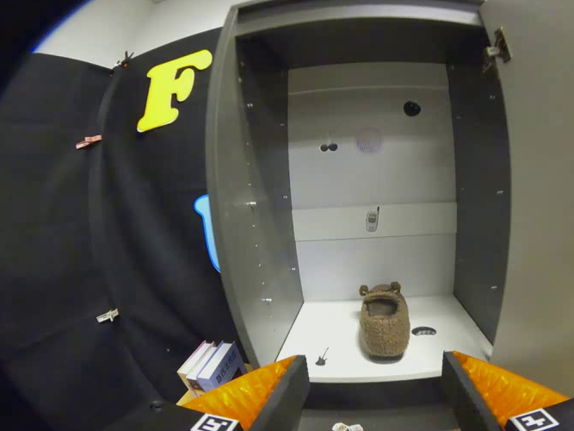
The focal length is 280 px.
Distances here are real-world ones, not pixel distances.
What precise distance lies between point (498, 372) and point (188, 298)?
894mm

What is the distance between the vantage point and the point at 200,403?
0.091m

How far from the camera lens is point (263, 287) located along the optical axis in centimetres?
41.6

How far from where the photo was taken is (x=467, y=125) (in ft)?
1.270

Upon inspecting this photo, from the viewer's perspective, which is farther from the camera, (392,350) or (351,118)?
(351,118)

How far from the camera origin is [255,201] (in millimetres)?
420

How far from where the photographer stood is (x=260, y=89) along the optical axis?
0.429 meters

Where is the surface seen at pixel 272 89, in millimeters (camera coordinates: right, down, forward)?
(-45, -268, 484)

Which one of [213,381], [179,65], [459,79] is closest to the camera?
[459,79]

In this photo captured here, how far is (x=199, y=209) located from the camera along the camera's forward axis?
0.809 meters

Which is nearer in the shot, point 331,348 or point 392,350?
point 392,350

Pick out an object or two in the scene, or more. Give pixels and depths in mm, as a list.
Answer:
- white bottom shelf (336, 341): 419 mm
- grey shoe cabinet (254, 203): 416 mm
- brown fuzzy slipper (385, 322): 346 mm

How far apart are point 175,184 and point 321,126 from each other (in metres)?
0.493

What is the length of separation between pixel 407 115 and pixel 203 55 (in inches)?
27.70

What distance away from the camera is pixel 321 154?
56.9 centimetres

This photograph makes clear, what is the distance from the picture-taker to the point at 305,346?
0.417m

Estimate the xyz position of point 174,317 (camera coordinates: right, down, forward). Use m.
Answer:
(-0.413, 0.370, 0.858)

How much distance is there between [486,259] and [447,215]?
181 millimetres
